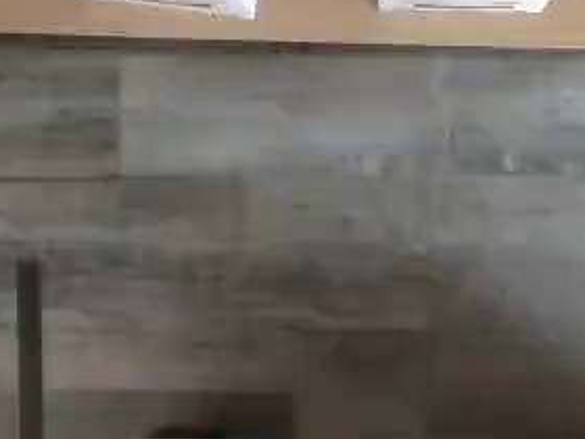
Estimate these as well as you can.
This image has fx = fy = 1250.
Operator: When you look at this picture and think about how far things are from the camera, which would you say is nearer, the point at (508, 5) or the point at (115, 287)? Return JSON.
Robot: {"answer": "point at (508, 5)"}
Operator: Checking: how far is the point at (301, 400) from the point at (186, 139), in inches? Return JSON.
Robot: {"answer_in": 9.0}
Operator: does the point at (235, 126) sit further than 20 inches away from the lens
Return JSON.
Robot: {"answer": true}
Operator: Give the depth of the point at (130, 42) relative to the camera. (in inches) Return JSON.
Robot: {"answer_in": 40.3}
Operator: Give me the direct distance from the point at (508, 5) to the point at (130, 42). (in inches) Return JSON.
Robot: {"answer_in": 12.4}
